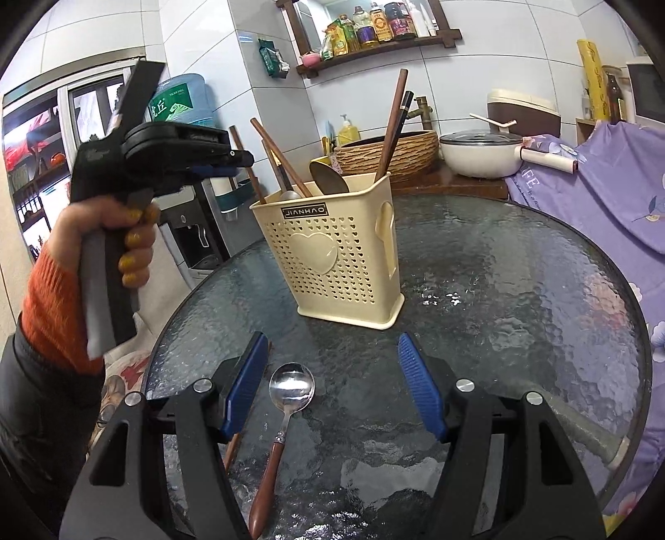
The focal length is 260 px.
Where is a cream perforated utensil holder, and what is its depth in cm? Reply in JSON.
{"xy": [333, 246], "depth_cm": 24.1}
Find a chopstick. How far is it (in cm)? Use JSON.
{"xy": [259, 128], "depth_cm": 24.3}
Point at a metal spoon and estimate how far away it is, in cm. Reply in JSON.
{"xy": [291, 383], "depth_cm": 21.9}
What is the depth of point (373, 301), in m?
0.265
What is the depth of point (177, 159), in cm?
13.7
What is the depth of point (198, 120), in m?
0.763
